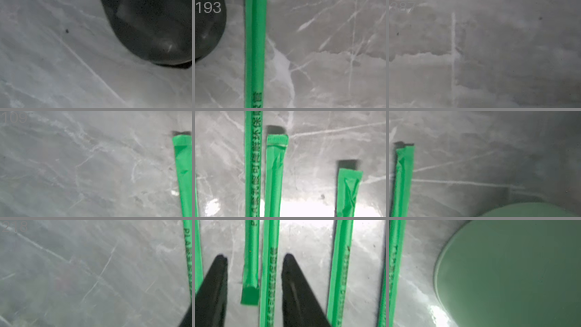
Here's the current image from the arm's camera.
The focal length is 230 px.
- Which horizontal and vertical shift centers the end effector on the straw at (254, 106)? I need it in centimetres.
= 0.2 to the left, 3.6 up
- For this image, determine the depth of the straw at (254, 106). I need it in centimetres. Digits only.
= 14.9
